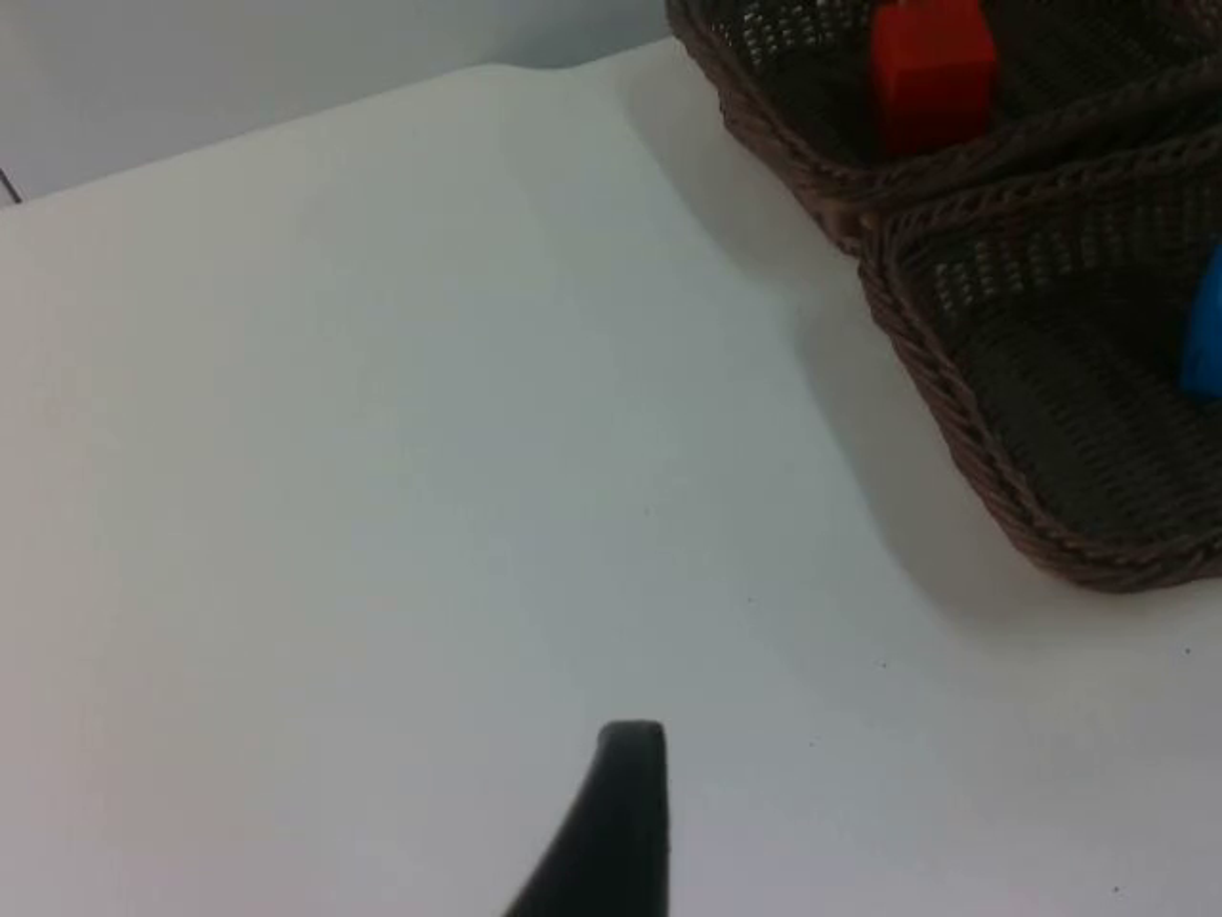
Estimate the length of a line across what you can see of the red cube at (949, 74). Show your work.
Actual size ≈ 5.6 cm
Opposite edges: (873, 79), (997, 71)
Size in pixels = √((997 - 873)² + (79 - 71)²) = 124 px
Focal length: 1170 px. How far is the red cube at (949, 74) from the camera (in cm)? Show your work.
Depth = focal length × actual size / size in pixels = 1170 × 5.6 / 124 = 52.8 cm
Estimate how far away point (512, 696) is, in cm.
45.4
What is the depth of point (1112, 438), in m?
0.48
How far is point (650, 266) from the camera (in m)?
0.58
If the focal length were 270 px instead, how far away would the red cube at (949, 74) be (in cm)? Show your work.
Depth = focal length × actual size / size in pixels = 270 × 5.6 / 124 = 12.2 cm
